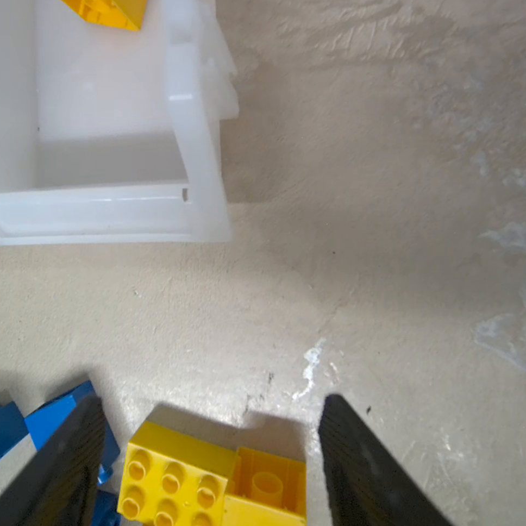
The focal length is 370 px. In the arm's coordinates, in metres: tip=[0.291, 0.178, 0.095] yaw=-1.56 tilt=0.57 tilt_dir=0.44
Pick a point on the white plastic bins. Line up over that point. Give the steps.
White plastic bins: pixel (87, 215)
Going straight down, the gripper lands at: (253, 334)
Gap right in the picture: about -0.062 m
Gap up in the picture: about 0.052 m
Picture right, in the arm's axes = (cos(yaw), sin(yaw)) = (cos(-1.56), sin(-1.56)) = (0.011, -1.000)
Picture up, in the arm's axes = (-sin(yaw), cos(yaw)) = (1.000, 0.011)
Move = gap right * picture right + gap up * picture up = -0.062 * (0.011, -1.000) + 0.052 * (1.000, 0.011) = (0.051, 0.063) m
Target = tip + move = (0.291, 0.178) + (0.051, 0.063) = (0.342, 0.241) m
Length of the move = sqrt(0.051^2 + 0.063^2) = 0.081 m
Lined up before moving (within 0.02 m)? 0.081 >= 0.02, so no
